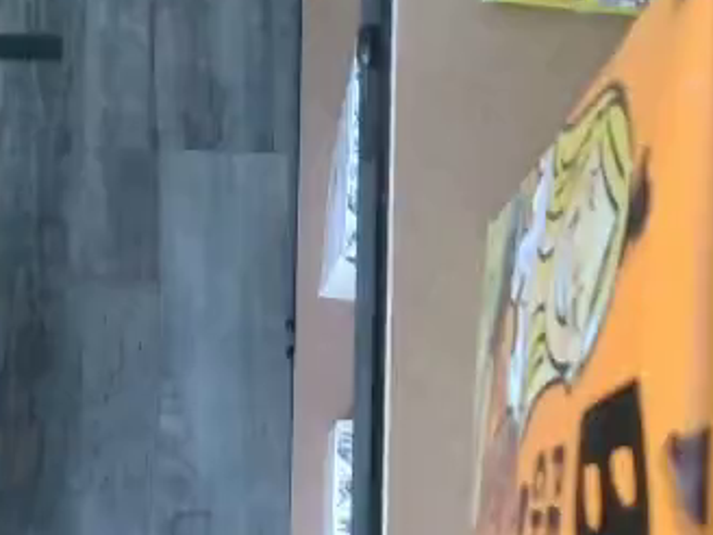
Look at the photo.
Question: Tell me the distance between the camera and point <711, 66>.
Answer: 11.1 centimetres

Question: What's the camera depth reading for the tan board at <442, 220>?
Answer: 26.0 centimetres

Question: What's the depth of point <420, 312> in this frame?
Answer: 25.7 centimetres

Question: which one closer to camera, point <505, 238> or point <224, 473>?
Answer: Point <505, 238>

Question: Which has the lower depth value, point <453, 503> or point <94, 427>?
Answer: Point <453, 503>

